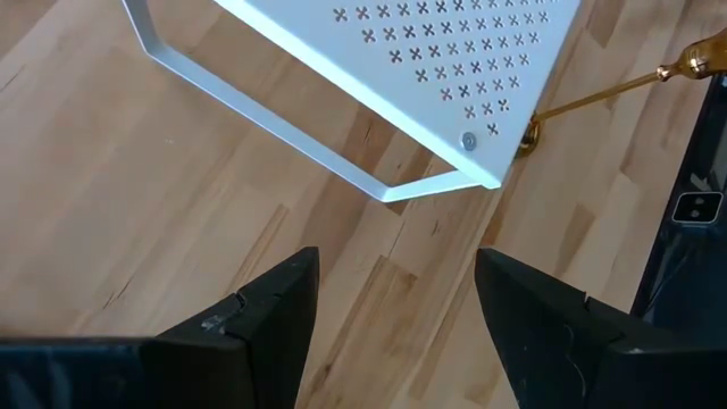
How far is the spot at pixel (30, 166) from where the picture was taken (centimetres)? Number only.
25.9
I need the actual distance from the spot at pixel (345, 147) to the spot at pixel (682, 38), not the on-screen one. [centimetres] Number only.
53.5
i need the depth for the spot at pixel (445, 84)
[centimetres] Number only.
19.0
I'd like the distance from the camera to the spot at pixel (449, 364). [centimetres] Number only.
36.3
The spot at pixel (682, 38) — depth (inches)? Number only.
20.4
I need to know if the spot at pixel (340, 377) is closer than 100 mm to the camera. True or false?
False
